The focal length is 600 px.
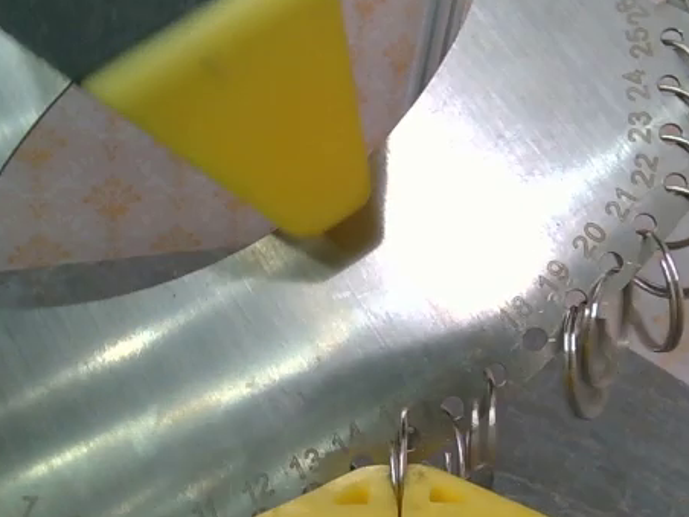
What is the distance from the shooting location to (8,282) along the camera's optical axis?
1.797 ft

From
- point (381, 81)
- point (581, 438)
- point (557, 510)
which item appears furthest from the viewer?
point (381, 81)

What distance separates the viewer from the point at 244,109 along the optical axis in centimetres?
7.9

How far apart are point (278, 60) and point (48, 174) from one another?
0.621m

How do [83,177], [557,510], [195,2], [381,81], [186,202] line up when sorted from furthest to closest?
[381,81] > [186,202] > [83,177] > [557,510] > [195,2]

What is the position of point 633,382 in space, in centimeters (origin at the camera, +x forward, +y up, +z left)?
(54.3, -11.8, -27.7)

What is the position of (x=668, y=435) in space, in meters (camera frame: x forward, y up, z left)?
(0.474, -0.150, -0.274)

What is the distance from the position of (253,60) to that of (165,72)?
11mm

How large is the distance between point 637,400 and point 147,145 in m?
0.557

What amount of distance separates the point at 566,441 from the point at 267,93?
44.7 centimetres

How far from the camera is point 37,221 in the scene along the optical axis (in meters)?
0.639

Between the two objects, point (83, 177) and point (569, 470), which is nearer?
point (569, 470)

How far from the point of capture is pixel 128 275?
23.30 inches

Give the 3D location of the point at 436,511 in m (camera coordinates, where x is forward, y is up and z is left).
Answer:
(0.073, -0.032, -0.012)

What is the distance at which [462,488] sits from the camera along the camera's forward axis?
79 millimetres

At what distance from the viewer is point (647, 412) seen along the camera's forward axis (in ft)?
1.643

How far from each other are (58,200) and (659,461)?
614 mm

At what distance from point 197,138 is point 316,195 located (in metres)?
0.021

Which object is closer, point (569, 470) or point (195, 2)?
point (195, 2)

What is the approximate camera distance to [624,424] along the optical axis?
18.89 inches

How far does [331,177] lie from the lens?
0.092 m

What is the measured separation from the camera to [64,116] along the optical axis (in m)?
0.609

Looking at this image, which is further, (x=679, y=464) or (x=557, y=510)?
(x=679, y=464)
